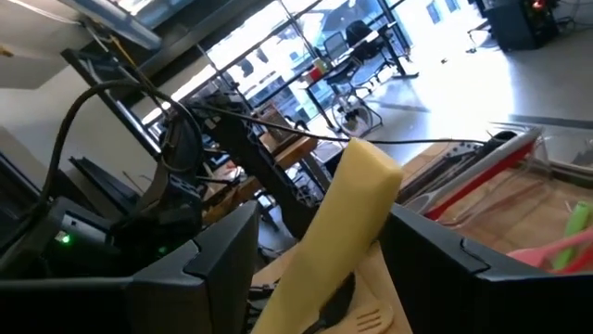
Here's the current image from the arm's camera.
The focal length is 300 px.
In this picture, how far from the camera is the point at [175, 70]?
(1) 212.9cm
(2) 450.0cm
2
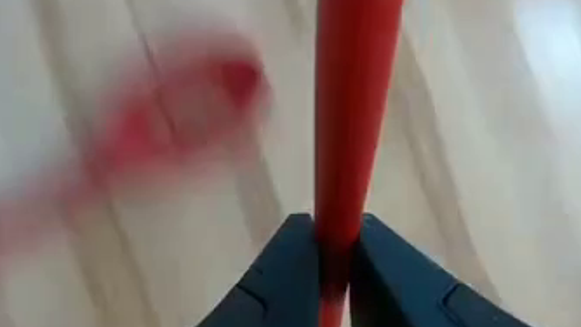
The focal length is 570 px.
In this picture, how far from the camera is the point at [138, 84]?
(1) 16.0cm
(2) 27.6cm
2
